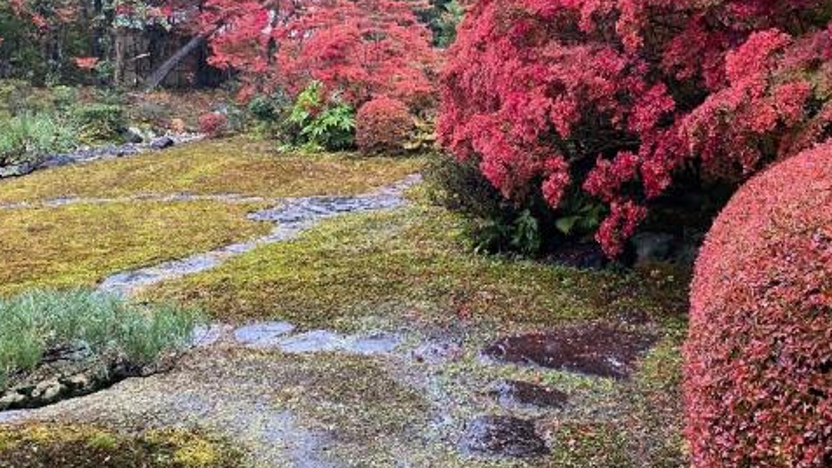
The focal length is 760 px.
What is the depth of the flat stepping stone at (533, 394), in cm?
332.7
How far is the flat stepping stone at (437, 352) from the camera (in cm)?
389.1
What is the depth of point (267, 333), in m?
4.25
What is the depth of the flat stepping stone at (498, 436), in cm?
293.2
